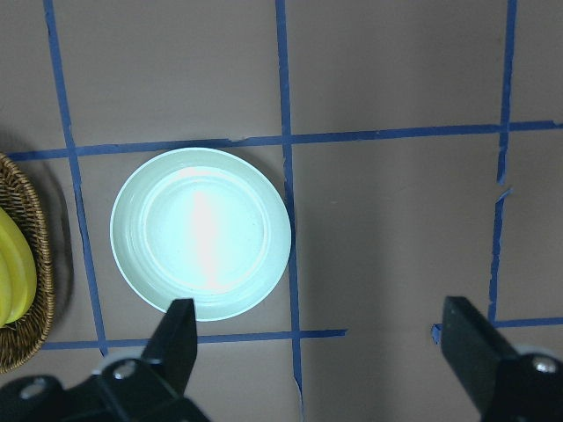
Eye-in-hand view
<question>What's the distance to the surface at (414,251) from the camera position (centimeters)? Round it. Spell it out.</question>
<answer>Forty-eight centimetres.</answer>
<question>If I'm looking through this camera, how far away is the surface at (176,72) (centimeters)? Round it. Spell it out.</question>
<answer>Forty-four centimetres.</answer>
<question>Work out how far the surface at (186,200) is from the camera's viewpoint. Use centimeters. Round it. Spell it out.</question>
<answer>Forty-six centimetres.</answer>
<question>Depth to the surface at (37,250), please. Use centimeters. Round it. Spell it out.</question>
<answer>Forty-six centimetres.</answer>
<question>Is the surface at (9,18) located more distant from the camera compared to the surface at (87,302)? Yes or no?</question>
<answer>No.</answer>
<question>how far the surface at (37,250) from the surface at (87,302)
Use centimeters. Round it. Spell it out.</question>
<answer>Nine centimetres.</answer>
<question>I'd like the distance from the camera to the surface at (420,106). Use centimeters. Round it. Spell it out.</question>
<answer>Forty-five centimetres.</answer>
